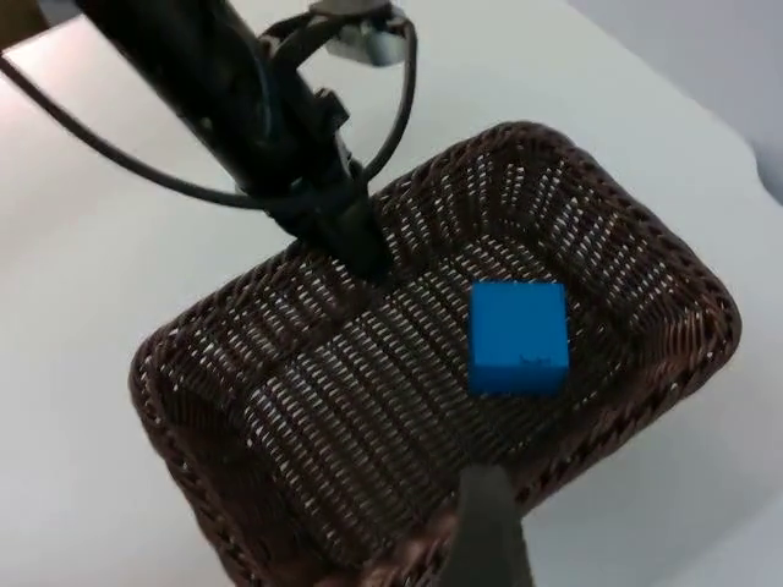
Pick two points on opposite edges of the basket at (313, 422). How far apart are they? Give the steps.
Physical span ≈ 31.5 cm
Edges: (197, 518), (660, 222)
Span in pixels = sqrt((660 - 197)^2 + (518 - 222)^2) = 550 px
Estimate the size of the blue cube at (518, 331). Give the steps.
Physical span ≈ 7.1 cm
Edges: (518, 283), (518, 393)
Span in pixels = 393 - 283 = 110 px
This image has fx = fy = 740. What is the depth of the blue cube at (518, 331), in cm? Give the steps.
Depth = focal length * physical span / span in pixels = 740 * 7.1 / 110 = 47.8 cm
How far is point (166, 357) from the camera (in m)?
0.44
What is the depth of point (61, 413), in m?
0.51
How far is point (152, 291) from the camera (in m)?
0.55
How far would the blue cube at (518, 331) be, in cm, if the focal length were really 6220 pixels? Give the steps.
Depth = focal length * physical span / span in pixels = 6220 * 7.1 / 110 = 401.5 cm
